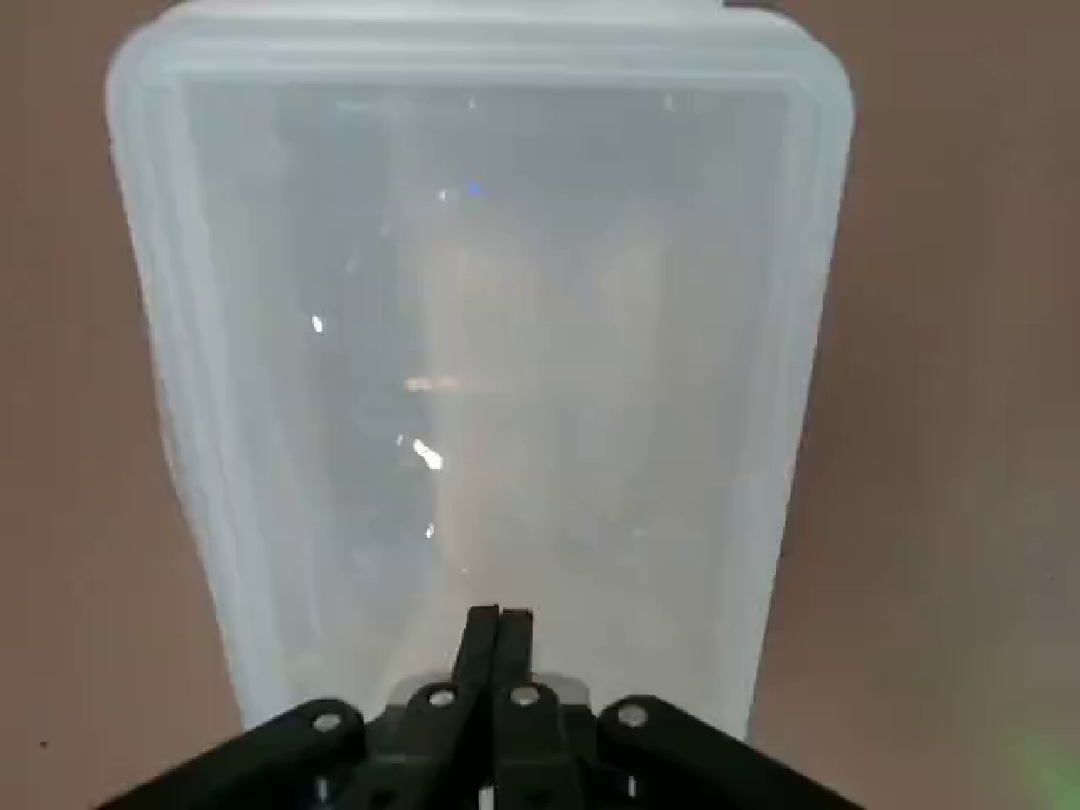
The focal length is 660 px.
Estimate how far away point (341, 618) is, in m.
0.286
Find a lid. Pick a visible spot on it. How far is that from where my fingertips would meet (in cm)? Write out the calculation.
Where the fingertips would meet: pixel (506, 636), depth ≈ 15.6 cm
Lid: pixel (485, 265), depth ≈ 23.9 cm
Forward = object depth - fingertip depth = 23.9 - 15.6 = 8.3 cm
Right of the fingertips ≈ -1.2 cm
Down from the fingertips ≈ -10.7 cm
Total distance = √(forward² + right² + down²) = √(8.3² + (-1.2)² + (-10.7)²) = 13.6 cm
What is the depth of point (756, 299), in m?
0.253
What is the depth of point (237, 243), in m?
0.235
